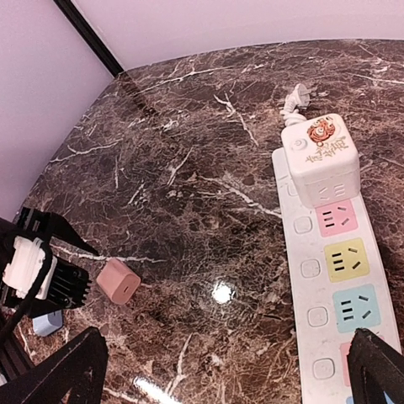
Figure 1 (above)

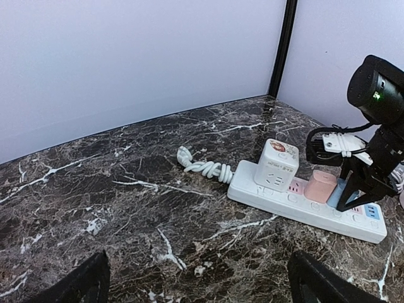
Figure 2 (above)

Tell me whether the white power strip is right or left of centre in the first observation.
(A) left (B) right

B

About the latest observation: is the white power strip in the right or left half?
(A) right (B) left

A

